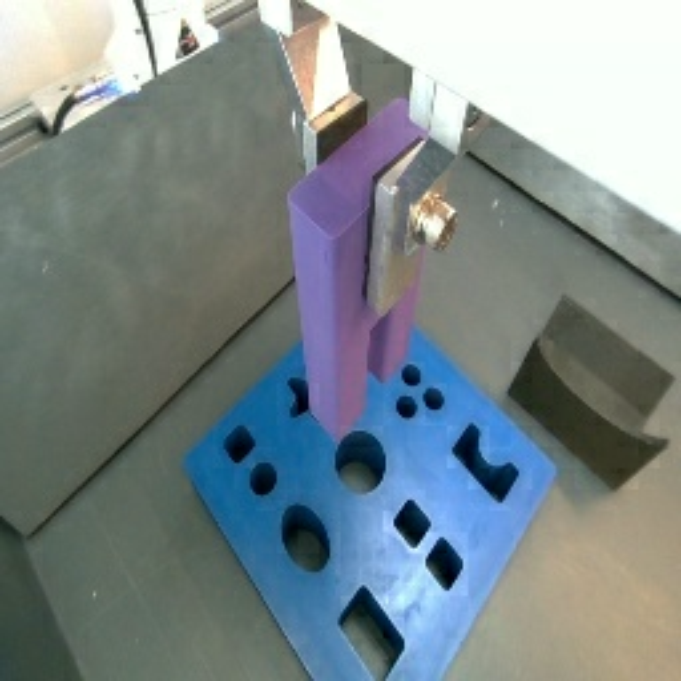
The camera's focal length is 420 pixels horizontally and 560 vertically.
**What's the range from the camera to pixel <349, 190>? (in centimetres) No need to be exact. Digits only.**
13

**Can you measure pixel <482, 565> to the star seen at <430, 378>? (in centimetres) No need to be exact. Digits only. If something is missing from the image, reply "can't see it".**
can't see it

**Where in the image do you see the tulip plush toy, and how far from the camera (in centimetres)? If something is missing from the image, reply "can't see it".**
can't see it

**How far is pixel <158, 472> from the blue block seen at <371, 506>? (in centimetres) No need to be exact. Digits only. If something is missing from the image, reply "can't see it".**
21

